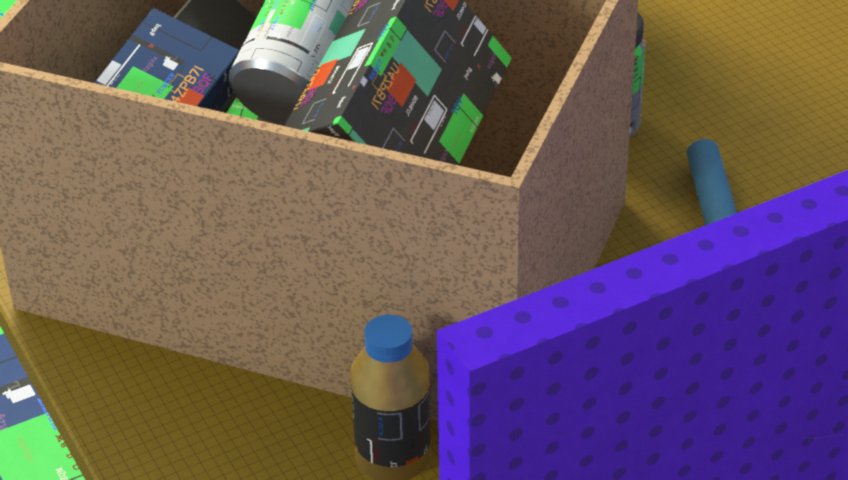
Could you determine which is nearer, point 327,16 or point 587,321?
point 587,321

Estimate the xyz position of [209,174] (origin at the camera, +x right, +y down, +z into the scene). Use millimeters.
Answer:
(-137, -42, 1279)

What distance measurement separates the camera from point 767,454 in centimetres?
70.0

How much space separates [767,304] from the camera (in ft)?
2.121

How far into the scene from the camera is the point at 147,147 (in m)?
1.283

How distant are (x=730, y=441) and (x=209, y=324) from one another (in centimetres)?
73.4

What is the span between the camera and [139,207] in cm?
132.3

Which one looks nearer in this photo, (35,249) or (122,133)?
(122,133)

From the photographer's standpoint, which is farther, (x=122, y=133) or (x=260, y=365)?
(x=260, y=365)

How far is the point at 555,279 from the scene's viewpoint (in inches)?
52.92

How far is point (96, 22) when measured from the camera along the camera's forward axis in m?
1.446

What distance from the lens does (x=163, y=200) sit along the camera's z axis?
131.0cm

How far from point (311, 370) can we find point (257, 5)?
0.309 meters

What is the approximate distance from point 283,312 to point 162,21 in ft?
0.700

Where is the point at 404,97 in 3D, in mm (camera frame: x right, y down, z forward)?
(-13, -91, 1285)

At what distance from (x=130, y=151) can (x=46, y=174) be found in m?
0.077

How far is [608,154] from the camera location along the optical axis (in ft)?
4.650
